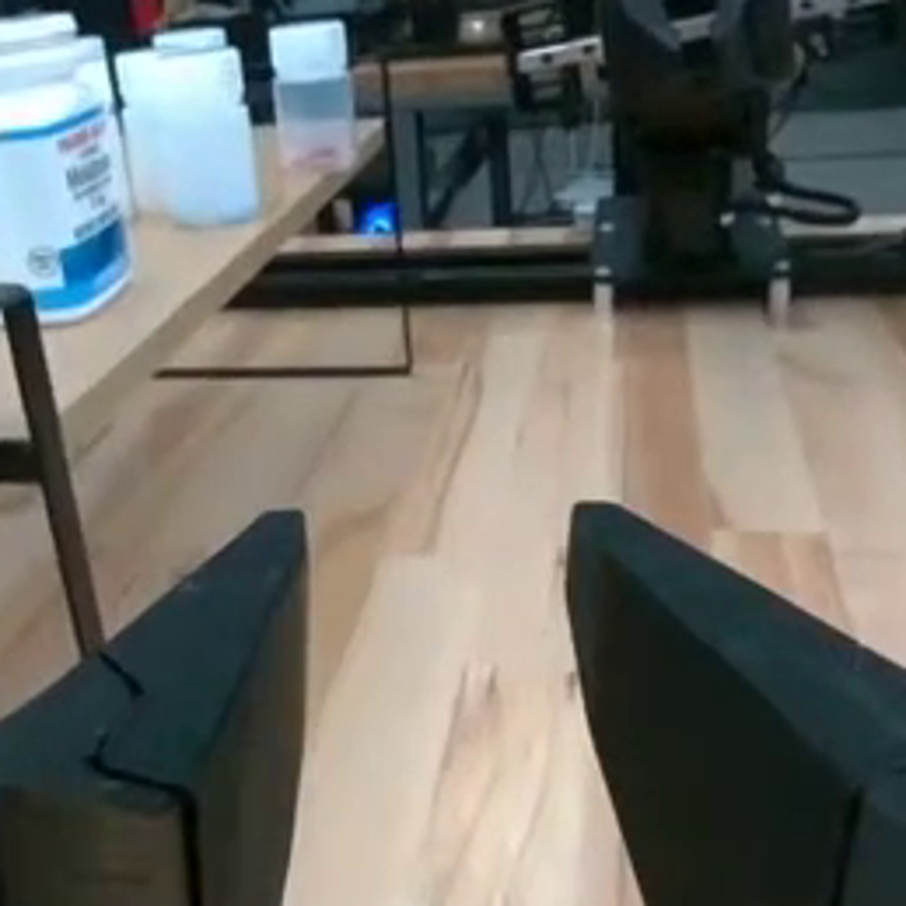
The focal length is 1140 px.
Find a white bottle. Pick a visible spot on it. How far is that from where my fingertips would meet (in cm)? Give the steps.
Where the fingertips would meet: at (434, 561), depth ≈ 11.0 cm
White bottle: at (43, 215), depth ≈ 30.8 cm
Forward = object depth − fingertip depth = 30.8 − 11.0 = 19.8 cm
Right of the fingertips ≈ -8.8 cm
Down from the fingertips ≈ -5.9 cm
Total distance = √(forward² + right² + down²) = √(19.8² + (-8.8)² + (-5.9)²) = 22.5 cm
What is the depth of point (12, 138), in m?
0.30
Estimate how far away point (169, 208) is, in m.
0.43
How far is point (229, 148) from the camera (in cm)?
41.4
